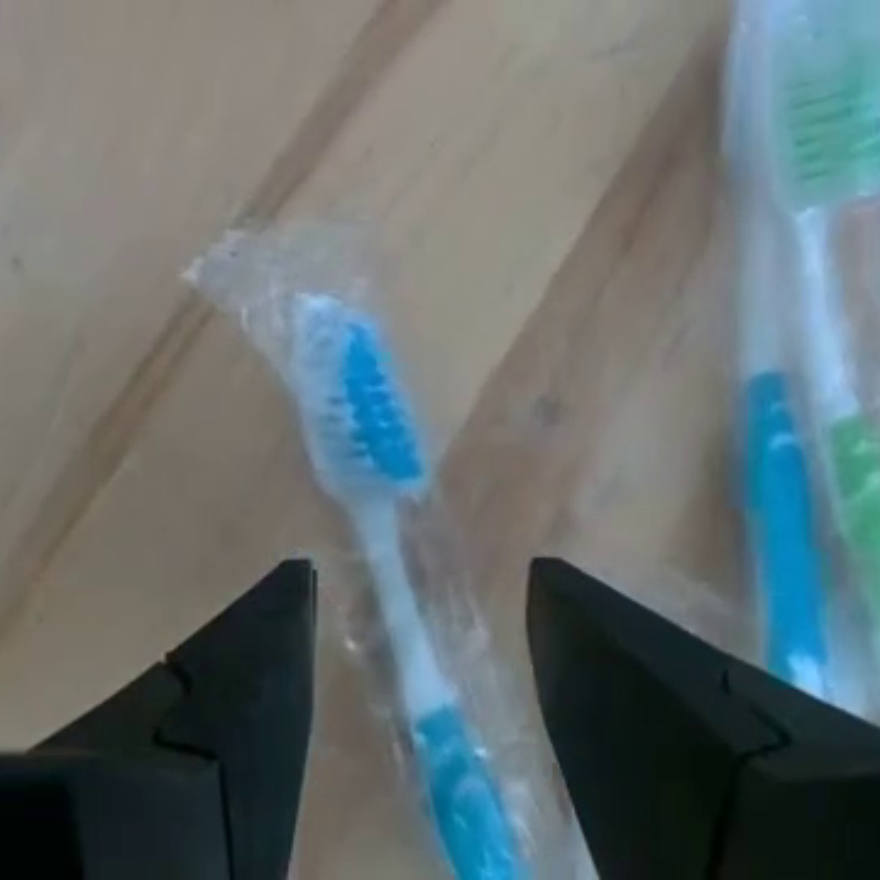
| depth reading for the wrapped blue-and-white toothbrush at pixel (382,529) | 4.8 inches |
